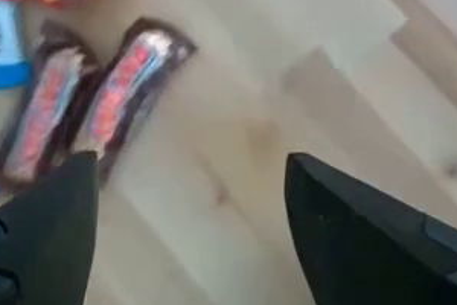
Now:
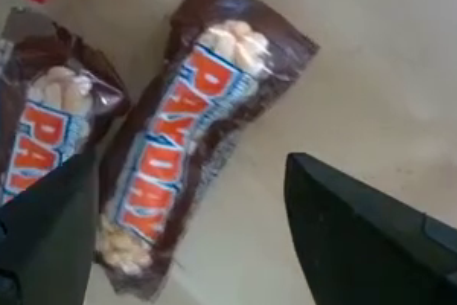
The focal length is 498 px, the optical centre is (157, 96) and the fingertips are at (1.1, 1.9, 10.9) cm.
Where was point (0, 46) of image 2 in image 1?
[37, 39]
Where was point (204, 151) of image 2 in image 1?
[137, 100]
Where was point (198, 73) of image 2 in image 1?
[135, 54]
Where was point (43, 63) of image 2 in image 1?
[59, 45]
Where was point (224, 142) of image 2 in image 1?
[148, 96]
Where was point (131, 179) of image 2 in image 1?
[97, 109]
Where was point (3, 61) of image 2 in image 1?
[37, 47]
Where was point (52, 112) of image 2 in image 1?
[60, 73]
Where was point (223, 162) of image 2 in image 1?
[149, 110]
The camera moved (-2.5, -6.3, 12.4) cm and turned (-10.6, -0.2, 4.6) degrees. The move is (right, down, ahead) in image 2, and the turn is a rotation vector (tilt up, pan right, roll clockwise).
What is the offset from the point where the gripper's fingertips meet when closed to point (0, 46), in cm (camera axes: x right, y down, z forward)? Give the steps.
Same point in image 1: (37, 39)
Lens distortion: small
With the camera's turn undone = (37, 39) rotated by (10.6, 0.2, -4.6) degrees = (26, -47)
Disparity in y = -47 − 46 = -93 px
Pixels from centre = -47 − 96 = -143 px
Depth = (focal length × move down − pixels from centre × move ahead) ÷ disparity = (498 × (-6.3) − (-143) × 12.4) ÷ (-93) = (-3137.4 − (-1773.2)) ÷ (-93) = -1364.2 ÷ (-93) = 14.7 cm
Right of the camera = (x − centre x) × depth ÷ focal length = (0 − 157) × 14.7 ÷ 498 = -4.6 cm
Down from the camera = (y − centre y) × depth ÷ focal length = (46 − 96) × 14.7 ÷ 498 = -1.5 cm
Offset = (right, down, depth) − fingertips = (-4.6, -1.5, 14.7) − (1.1, 1.9, 10.9) = (-5.7, -3.4, 3.8) cm
Is that point where the fingertips would close? no
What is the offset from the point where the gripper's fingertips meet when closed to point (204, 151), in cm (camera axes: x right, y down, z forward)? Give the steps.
Same point in image 1: (137, 100)
Lens distortion: small
With the camera's turn undone = (137, 100) rotated by (10.6, 0.2, -4.6) degrees = (135, 9)
Disparity in y = 9 − 151 = -142 px
Pixels from centre = 9 − 96 = -87 px
Depth = (focal length × move down − pixels from centre × move ahead) ÷ disparity = (498 × (-6.3) − (-87) × 12.4) ÷ (-142) = (-3137.4 − (-1078.8)) ÷ (-142) = -2058.6 ÷ (-142) = 14.5 cm
Right of the camera = (x − centre x) × depth ÷ focal length = (204 − 157) × 14.5 ÷ 498 = 1.4 cm
Down from the camera = (y − centre y) × depth ÷ focal length = (151 − 96) × 14.5 ÷ 498 = 1.6 cm
Offset = (right, down, depth) − fingertips = (1.4, 1.6, 14.5) − (1.1, 1.9, 10.9) = (0.3, -0.3, 3.6) cm
Is that point where the fingertips would close? no
